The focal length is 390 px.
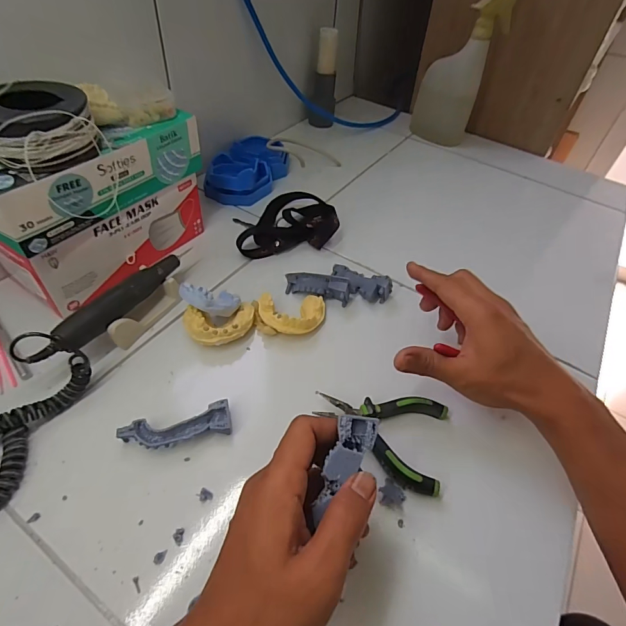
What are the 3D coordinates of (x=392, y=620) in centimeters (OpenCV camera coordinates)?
(5.3, 20.2, 25.8)

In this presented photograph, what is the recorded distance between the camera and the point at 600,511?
0.285 metres

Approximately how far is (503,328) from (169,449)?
0.291 m

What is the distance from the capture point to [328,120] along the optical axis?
728 millimetres

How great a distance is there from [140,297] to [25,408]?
0.431ft

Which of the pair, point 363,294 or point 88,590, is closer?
point 88,590

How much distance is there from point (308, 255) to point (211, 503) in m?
0.306

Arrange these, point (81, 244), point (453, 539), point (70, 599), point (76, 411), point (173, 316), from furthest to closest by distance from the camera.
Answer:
point (173, 316) > point (81, 244) > point (76, 411) > point (453, 539) > point (70, 599)

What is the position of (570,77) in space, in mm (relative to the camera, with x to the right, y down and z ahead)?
(422, -386, 642)

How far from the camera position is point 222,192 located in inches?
21.84

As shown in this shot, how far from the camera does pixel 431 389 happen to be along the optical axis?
381 mm

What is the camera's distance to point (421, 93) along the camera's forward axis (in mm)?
716

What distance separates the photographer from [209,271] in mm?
466

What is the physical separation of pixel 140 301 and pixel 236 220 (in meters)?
0.198

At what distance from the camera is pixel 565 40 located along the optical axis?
62.3 centimetres

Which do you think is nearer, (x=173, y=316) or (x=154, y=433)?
(x=154, y=433)

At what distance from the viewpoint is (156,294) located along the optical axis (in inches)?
16.59

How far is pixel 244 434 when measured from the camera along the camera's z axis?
13.50 inches

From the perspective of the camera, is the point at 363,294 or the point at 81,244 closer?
the point at 81,244

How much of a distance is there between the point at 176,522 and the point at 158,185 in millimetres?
323

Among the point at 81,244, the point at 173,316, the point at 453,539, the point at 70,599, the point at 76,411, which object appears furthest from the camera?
the point at 173,316

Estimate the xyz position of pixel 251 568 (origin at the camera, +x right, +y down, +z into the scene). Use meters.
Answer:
(-0.033, 0.136, 0.208)

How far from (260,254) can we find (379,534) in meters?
0.336
